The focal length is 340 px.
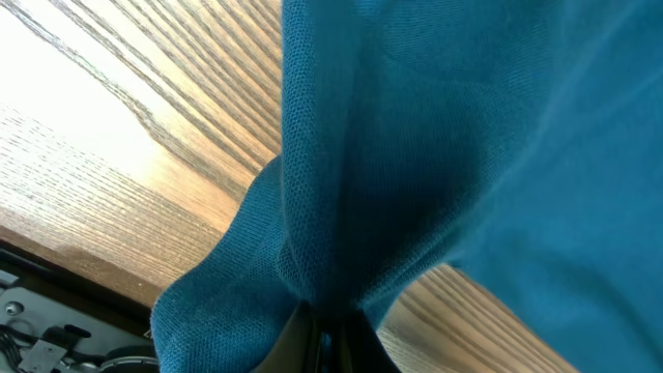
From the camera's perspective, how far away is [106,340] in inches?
8.26

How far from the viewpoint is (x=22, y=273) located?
0.646 ft

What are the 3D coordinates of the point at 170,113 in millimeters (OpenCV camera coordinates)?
(-89, -41, 184)

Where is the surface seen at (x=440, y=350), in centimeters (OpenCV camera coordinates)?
(9.6, 14.5, 29.6)

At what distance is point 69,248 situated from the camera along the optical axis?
8.25 inches

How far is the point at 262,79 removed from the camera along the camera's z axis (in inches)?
7.21

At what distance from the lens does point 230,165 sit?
0.20m

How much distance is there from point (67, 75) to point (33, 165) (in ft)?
0.19

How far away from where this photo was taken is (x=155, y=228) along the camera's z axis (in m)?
0.21

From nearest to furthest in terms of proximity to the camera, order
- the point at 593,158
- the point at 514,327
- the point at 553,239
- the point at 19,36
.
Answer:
1. the point at 19,36
2. the point at 593,158
3. the point at 553,239
4. the point at 514,327

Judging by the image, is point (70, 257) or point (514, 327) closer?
point (70, 257)

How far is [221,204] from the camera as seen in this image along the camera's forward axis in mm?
211

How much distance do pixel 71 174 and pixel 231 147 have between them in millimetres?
92

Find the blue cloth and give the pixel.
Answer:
(434, 135)

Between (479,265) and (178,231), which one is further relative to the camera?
(479,265)

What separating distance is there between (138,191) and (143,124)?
42mm

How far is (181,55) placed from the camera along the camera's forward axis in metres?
0.17

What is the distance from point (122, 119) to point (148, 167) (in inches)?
1.15
